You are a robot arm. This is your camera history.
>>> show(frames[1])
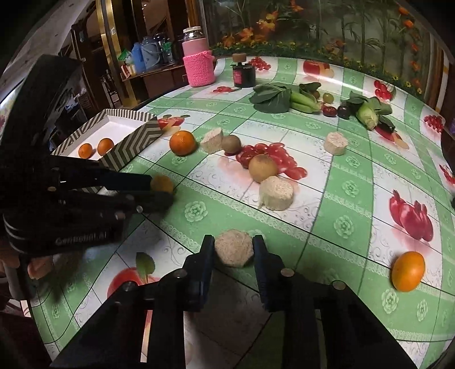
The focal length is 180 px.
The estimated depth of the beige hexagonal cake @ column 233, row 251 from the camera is 4.3 inches.
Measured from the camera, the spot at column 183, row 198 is 6.6 inches away.
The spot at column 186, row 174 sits 7.4 inches from the camera.
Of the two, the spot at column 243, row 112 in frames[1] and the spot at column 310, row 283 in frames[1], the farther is the spot at column 243, row 112 in frames[1].
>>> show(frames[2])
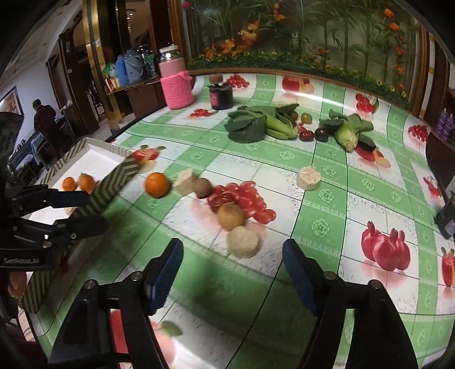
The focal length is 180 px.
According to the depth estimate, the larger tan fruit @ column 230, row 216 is 6.4 inches from the camera.
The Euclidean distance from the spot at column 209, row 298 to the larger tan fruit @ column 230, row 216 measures 3.1 inches.
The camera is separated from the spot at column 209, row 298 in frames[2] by 5.2 inches.
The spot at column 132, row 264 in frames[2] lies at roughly 6.1 inches from the camera.
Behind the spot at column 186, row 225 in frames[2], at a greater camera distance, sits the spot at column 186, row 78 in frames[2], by 7.6 inches.
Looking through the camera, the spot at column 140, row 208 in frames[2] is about 8.1 inches away.
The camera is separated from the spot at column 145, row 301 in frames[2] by 2.4 inches.
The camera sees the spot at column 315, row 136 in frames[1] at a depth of 8.5 inches.
